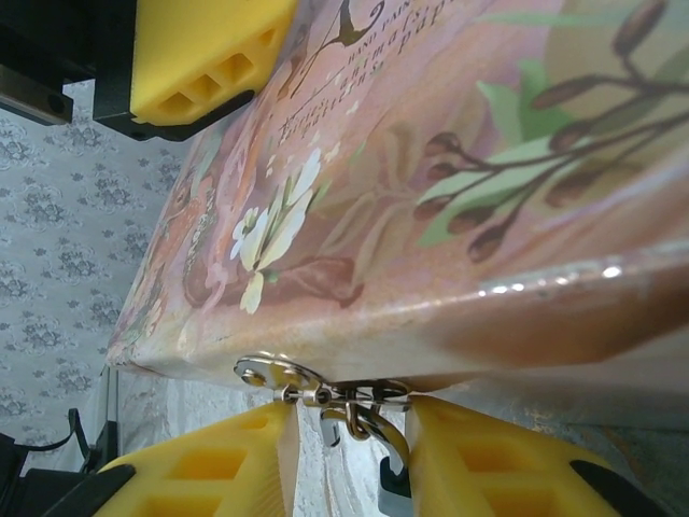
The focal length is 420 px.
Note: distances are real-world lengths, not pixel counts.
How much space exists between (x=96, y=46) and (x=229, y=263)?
0.101m

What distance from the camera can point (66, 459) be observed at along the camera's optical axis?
54.5 centimetres

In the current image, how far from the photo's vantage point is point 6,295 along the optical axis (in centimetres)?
57.1

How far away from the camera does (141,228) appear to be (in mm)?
626

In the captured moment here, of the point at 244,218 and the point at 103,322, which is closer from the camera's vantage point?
the point at 244,218

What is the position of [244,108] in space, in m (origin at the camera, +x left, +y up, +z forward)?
(0.035, 0.052, 0.144)

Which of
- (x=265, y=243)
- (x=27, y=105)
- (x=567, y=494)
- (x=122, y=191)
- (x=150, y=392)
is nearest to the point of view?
(x=567, y=494)

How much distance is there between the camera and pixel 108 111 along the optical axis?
131 mm

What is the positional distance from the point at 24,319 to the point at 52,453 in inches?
8.31

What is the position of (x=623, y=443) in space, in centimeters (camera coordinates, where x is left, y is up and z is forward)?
(-6.2, -4.1, 9.3)

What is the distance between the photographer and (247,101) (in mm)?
139

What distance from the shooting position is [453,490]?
0.057 meters

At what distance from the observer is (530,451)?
6.7 cm

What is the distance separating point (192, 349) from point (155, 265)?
0.076 metres

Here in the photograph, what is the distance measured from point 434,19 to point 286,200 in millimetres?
39

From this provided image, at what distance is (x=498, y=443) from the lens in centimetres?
7.1

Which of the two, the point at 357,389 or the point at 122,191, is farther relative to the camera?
the point at 122,191

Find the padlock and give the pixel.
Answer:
[390,474]

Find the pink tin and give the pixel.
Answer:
(431, 194)
